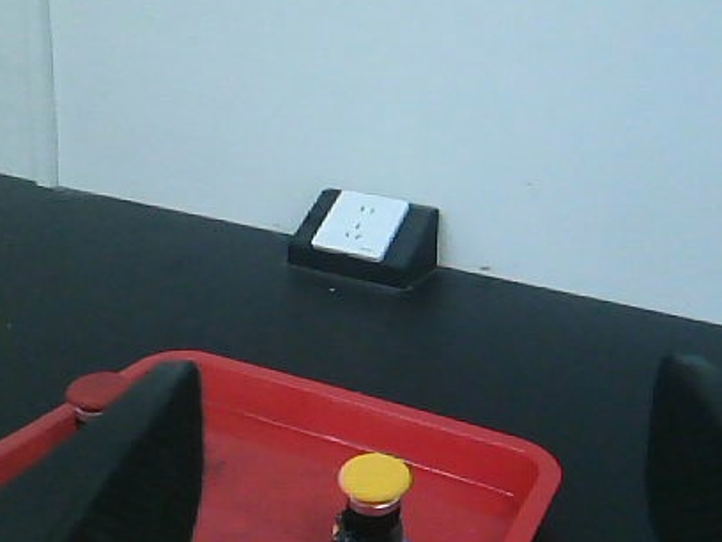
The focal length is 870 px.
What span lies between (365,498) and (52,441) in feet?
0.82

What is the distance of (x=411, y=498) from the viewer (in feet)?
1.94

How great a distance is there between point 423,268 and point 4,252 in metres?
0.46

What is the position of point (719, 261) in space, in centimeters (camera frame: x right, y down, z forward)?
(35.8, -0.9, 85.9)

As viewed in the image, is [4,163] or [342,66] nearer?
[342,66]

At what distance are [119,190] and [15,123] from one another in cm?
19.3

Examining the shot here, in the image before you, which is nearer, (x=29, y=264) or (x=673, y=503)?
(x=673, y=503)

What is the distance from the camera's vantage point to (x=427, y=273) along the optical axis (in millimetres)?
978

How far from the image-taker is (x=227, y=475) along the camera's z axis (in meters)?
0.61

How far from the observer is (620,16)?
0.83 m

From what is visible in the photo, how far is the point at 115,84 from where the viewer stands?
1.16m

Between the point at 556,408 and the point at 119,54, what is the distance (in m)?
0.74

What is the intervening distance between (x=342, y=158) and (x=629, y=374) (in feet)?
1.41

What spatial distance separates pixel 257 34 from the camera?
3.382 feet

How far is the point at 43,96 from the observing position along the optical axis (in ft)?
4.00

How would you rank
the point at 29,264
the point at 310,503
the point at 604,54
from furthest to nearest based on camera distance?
the point at 29,264, the point at 604,54, the point at 310,503

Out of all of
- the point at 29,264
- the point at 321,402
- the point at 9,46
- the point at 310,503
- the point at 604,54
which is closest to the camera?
the point at 310,503

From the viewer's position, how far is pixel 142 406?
0.344 ft

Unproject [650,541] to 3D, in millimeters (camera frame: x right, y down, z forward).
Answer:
(180, 167, 550)

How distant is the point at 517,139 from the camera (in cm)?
91.8

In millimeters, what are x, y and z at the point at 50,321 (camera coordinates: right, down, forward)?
(-284, 45, 841)

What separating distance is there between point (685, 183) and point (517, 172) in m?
0.17
